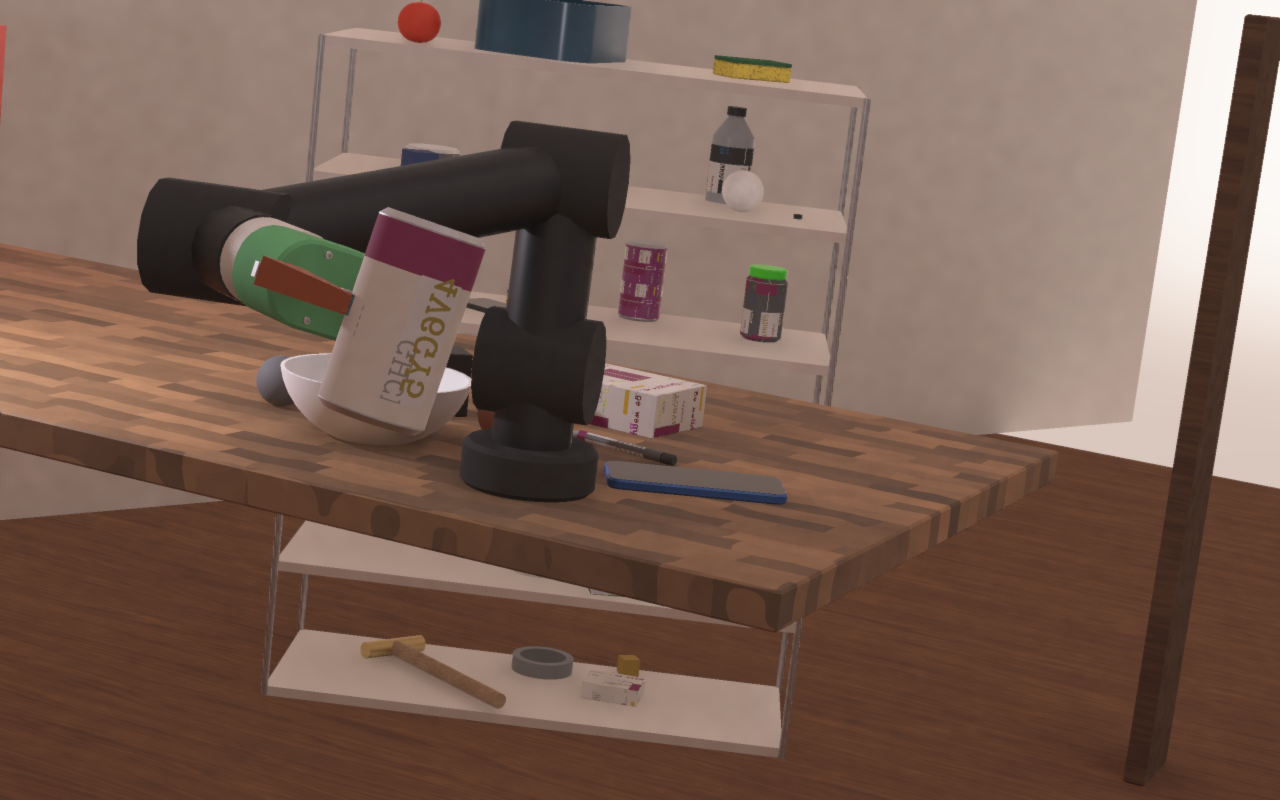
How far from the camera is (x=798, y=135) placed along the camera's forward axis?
18.981ft

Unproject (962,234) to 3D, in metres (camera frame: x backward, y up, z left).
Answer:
(-6.282, 0.429, -0.835)

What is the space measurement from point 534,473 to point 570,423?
0.185 ft

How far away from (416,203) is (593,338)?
183mm

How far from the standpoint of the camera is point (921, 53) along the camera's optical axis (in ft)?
19.758

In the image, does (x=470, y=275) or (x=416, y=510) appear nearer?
(x=470, y=275)

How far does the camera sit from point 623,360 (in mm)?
5552

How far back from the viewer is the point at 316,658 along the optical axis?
152.94 inches

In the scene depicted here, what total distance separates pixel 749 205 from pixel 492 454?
1.892 metres

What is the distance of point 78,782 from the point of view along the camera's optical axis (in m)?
3.279

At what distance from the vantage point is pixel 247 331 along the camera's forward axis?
7.843ft

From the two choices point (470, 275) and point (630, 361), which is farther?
point (630, 361)

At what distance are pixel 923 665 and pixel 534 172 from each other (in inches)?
104.34

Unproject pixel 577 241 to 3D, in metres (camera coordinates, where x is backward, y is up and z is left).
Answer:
(-1.819, 0.119, 0.047)

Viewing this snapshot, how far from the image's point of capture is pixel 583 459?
1.836m

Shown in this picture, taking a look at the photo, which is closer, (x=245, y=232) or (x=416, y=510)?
(x=245, y=232)

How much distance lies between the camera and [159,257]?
1627mm
